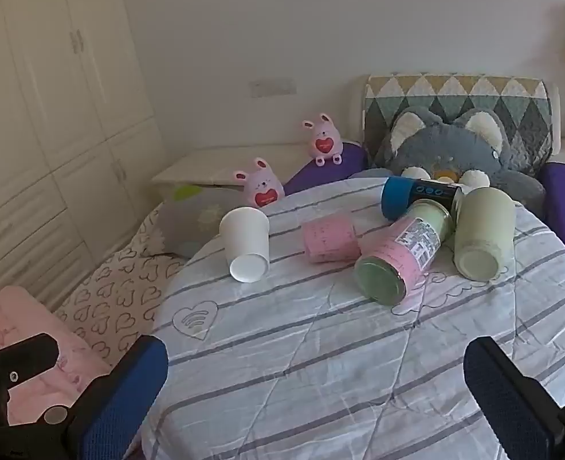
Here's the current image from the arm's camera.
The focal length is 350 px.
**Depth-wise, which is further back, the spot at pixel (393, 10) or the spot at pixel (57, 217)?**
spot at pixel (57, 217)

**Depth-wise, which is further back, the spot at pixel (484, 291) or the spot at pixel (66, 198)?**
spot at pixel (66, 198)

**Depth-wise, which is further back, the spot at pixel (189, 79) or the spot at pixel (549, 35)?**
spot at pixel (189, 79)

**What's the depth to the spot at pixel (393, 245)? I need it in inches. A rough figure will do.**
14

**Please compute the straight-line distance between the spot at pixel (57, 217) and the spot at pixel (549, 35). I need it in inches. A rough figure will do.**
92

**How far is it from the spot at pixel (189, 79) over to the spot at pixel (484, 291)? I need it in inches. A rough figure will do.**
73

